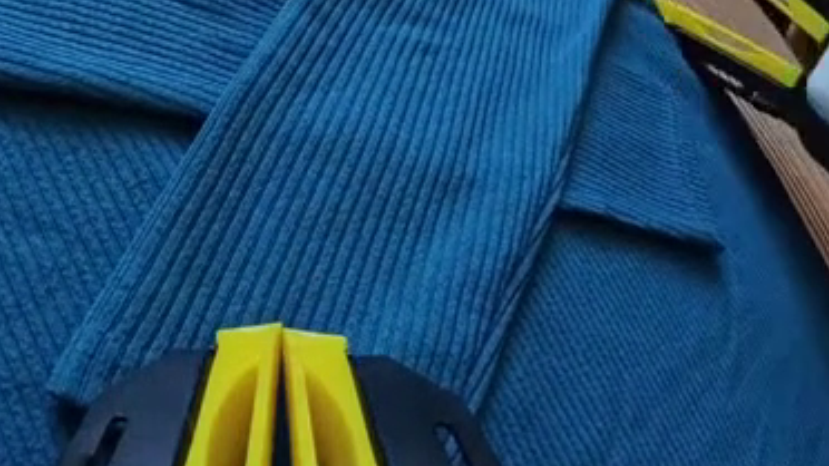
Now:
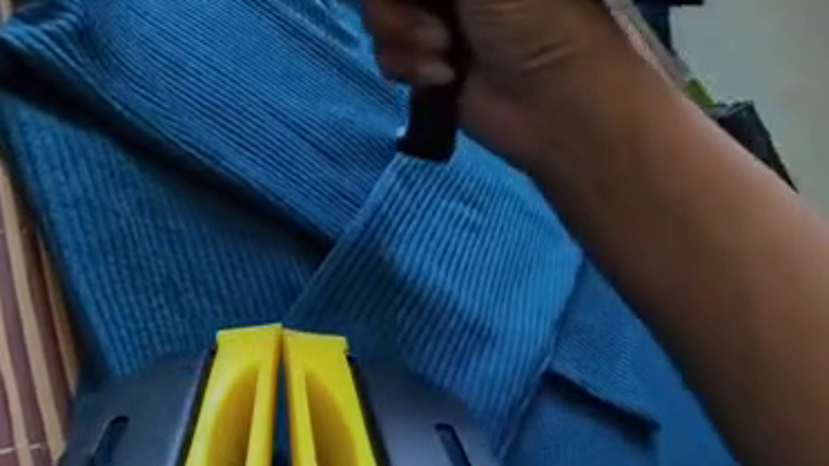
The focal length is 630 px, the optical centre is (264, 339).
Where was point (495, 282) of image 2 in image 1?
[468, 112]
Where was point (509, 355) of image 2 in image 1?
[493, 203]
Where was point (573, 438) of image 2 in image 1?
[610, 283]
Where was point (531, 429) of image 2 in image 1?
[544, 285]
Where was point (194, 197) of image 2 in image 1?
[13, 115]
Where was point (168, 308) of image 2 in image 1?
out of view
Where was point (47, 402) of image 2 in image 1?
out of view
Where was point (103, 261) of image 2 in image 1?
out of view
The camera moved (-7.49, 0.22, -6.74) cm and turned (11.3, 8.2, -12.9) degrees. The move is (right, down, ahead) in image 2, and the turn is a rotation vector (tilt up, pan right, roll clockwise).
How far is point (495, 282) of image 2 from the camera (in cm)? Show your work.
In image 1: (468, 112)
Lens distortion: too large to triangulate
Depth by eye ~ 40.3 cm
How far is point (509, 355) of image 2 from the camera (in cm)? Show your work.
In image 1: (493, 203)
Lens distortion: too large to triangulate
Depth by eye ~ 36.3 cm
